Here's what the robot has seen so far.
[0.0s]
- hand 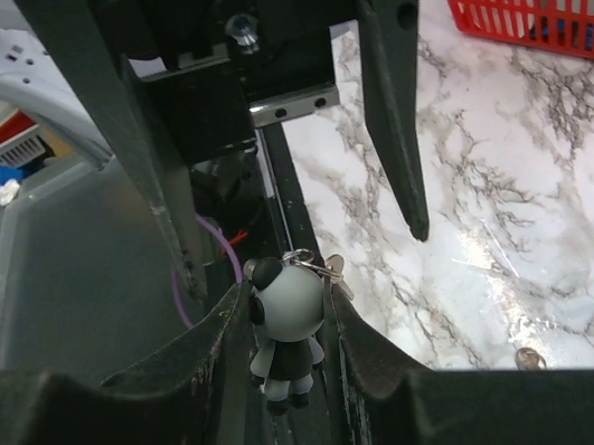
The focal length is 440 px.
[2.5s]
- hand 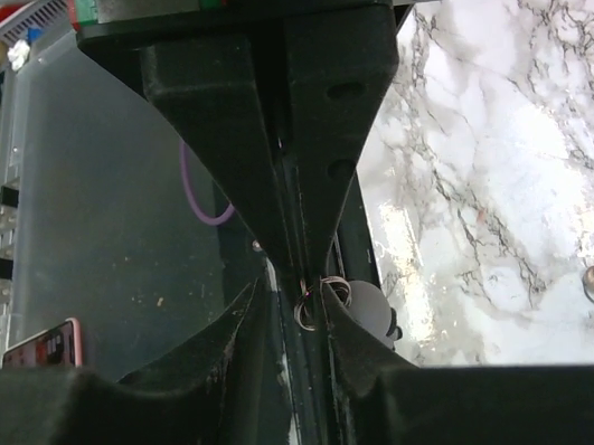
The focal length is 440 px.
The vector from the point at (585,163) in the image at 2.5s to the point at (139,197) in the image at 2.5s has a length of 47 cm.
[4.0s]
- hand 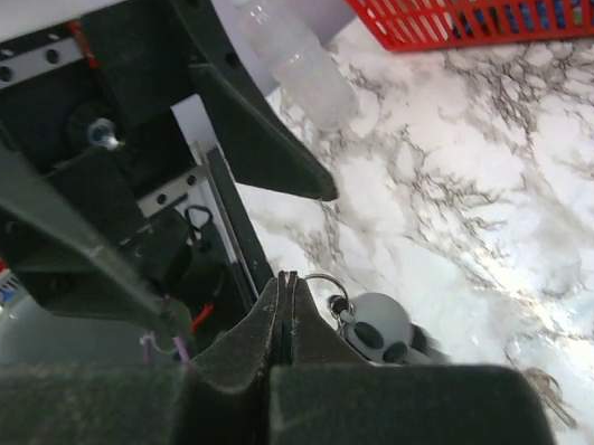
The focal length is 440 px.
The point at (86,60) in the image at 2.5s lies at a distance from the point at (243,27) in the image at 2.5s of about 72 cm.
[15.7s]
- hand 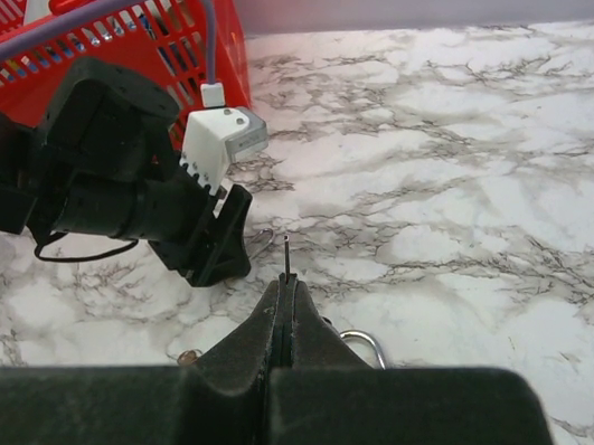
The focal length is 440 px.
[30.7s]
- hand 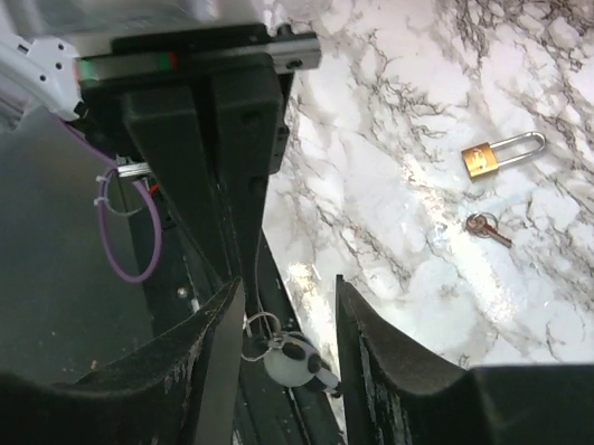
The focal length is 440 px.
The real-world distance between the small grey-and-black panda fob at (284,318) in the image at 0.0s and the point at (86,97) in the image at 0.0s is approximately 10 cm.
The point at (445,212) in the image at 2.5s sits 35 cm from the camera.
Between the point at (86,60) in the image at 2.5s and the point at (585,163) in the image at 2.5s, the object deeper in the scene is the point at (86,60) in the image at 2.5s.
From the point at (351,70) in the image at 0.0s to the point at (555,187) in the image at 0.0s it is 33 cm.
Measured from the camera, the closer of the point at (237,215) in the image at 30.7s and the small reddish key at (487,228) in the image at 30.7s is the point at (237,215) in the image at 30.7s.
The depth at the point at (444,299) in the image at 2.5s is 33 cm.
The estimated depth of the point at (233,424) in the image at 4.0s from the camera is 5 cm.
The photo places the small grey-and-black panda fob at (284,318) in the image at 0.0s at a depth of 14 cm.
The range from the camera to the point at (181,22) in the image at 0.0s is 17 cm.
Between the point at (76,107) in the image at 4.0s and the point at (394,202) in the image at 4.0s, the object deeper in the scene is the point at (394,202) in the image at 4.0s.
